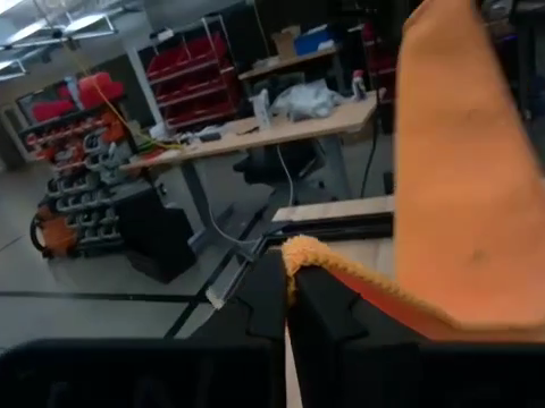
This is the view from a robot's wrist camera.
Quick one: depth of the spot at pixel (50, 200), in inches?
roughly 124.3 in
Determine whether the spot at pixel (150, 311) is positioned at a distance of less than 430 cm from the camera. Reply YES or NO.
YES
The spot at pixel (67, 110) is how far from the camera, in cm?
roughly 284.8 cm
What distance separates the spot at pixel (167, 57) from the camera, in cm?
roughly 427.5 cm
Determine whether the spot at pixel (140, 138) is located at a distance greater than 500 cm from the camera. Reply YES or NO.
NO
